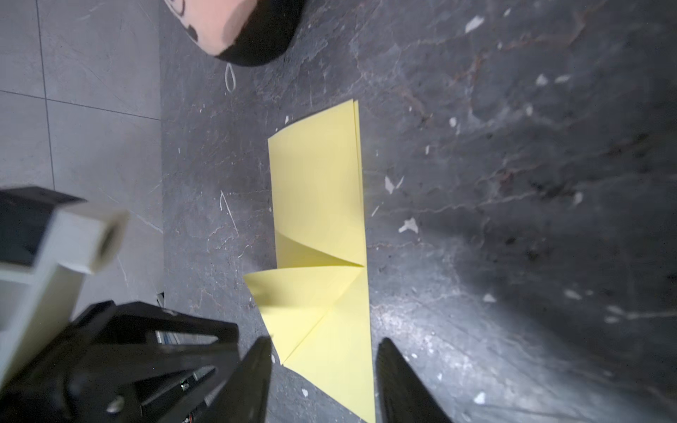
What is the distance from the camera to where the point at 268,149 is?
0.732 feet

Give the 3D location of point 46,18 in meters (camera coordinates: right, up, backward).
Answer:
(-0.525, 0.344, -0.446)

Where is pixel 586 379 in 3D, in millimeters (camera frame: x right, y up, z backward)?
(94, -56, -85)

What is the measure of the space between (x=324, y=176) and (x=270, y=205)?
0.249 ft

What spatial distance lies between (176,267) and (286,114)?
1.450 ft

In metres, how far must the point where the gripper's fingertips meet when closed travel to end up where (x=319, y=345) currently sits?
0.105

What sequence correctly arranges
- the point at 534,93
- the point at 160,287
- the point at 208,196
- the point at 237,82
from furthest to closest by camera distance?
the point at 160,287 → the point at 208,196 → the point at 237,82 → the point at 534,93

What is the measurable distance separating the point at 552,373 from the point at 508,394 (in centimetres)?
2.0

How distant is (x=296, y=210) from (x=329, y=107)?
0.080m

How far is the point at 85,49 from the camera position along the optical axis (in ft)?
1.595

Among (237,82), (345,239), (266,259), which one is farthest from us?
(237,82)

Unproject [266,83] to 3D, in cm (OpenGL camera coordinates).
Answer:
(-5.4, 11.2, -22.0)

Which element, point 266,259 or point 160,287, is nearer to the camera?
point 266,259

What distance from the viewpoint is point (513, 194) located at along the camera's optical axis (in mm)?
97

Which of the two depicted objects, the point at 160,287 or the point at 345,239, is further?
the point at 160,287

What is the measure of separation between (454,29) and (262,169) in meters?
0.178

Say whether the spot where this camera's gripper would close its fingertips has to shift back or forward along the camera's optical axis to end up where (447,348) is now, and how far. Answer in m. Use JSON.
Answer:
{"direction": "forward", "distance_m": 0.024}

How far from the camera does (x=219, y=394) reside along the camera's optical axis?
0.066 m

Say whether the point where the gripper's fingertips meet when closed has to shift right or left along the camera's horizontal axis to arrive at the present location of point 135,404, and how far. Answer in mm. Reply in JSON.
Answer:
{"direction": "left", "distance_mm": 106}

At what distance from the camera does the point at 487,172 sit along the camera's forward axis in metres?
0.103

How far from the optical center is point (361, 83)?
14.6 cm

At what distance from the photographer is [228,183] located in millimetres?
289

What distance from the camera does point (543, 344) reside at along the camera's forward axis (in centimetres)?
9.3

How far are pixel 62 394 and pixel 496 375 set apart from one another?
197 millimetres

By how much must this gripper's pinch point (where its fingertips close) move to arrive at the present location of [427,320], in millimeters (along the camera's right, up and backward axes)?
(55, -3, -31)

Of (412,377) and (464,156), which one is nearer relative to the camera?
(412,377)

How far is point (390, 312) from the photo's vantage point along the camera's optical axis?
0.140 meters
